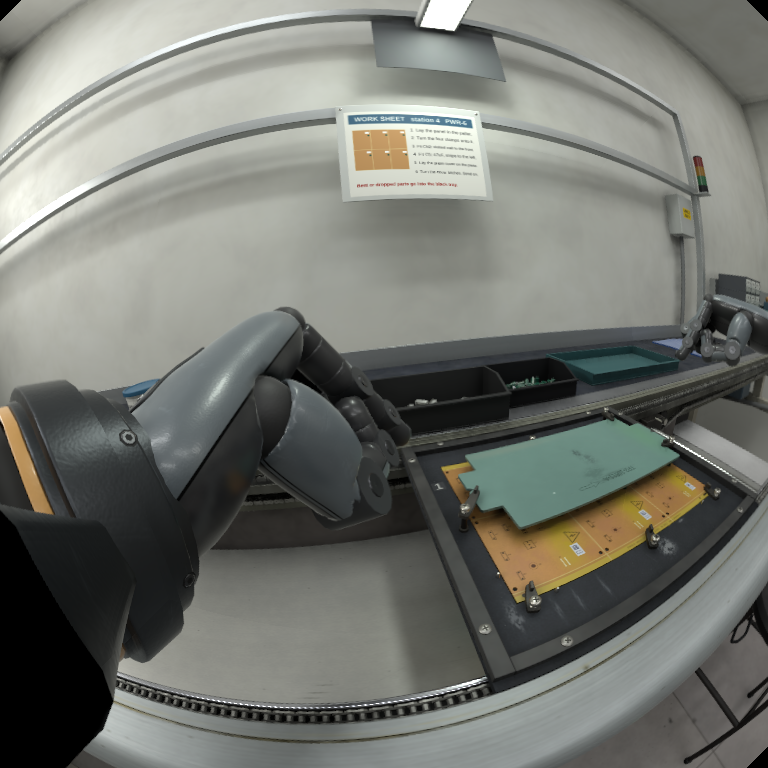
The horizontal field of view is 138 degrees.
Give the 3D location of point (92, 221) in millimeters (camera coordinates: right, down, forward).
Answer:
(-811, -452, 535)

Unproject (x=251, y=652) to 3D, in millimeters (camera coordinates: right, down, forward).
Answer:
(-132, 267, 217)

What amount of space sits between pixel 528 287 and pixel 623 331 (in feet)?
1.085

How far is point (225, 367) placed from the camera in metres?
0.076

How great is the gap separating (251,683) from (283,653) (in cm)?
4.8

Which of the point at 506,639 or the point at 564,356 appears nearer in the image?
the point at 506,639

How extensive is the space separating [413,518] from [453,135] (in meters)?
0.746

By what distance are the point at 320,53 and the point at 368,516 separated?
1014 millimetres

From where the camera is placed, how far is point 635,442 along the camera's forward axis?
0.261 m

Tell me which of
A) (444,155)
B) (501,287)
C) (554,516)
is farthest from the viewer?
(501,287)

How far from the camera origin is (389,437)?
15.0 cm

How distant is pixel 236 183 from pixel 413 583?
84.7cm

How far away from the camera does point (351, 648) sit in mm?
230

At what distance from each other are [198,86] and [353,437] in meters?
1.020

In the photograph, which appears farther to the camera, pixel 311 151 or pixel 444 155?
pixel 311 151

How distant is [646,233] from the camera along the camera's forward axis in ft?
2.503

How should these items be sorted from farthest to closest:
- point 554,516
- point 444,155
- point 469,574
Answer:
point 444,155 > point 554,516 > point 469,574

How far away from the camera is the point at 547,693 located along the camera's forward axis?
0.084m

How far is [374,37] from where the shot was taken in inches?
17.63

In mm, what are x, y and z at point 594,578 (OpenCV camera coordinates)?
(136, 126, 147)

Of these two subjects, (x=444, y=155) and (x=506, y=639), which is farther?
(x=444, y=155)

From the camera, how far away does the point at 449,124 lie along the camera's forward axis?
1.744ft

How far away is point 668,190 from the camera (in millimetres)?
722
